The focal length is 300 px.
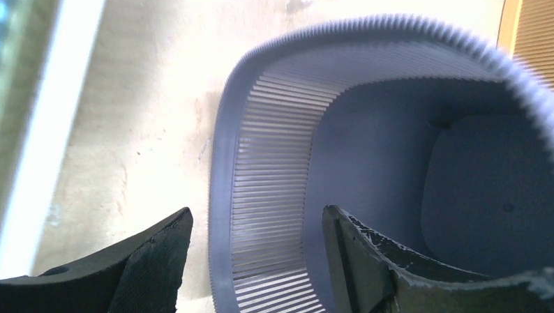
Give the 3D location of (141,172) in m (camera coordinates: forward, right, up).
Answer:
(0.250, -0.113, -0.013)

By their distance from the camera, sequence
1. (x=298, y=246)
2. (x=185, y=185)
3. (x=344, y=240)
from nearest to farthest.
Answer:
(x=344, y=240), (x=185, y=185), (x=298, y=246)

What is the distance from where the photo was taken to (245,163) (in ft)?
0.948

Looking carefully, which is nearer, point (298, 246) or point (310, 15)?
point (310, 15)

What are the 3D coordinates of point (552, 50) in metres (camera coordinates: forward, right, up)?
(0.398, 0.368, 0.142)

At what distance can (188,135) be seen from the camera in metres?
0.262

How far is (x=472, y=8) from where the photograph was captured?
404 mm

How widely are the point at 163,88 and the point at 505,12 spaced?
48.9 centimetres

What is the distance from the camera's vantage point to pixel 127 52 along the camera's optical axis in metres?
0.233

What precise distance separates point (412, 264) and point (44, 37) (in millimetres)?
169

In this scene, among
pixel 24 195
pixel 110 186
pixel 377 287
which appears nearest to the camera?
pixel 377 287

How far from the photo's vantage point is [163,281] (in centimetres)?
10.1

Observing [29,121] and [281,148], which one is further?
[281,148]

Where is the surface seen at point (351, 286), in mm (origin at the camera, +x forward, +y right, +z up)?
(101, 25, -44)

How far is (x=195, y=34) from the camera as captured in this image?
253 millimetres

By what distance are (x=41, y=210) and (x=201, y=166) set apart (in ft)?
0.468

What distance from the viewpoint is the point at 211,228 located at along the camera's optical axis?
11.15 inches

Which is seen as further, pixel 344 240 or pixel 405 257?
pixel 344 240

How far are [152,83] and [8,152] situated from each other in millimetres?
127

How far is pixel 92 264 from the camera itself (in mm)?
77

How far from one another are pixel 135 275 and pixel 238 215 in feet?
0.709

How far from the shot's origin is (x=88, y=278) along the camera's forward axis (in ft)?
0.216
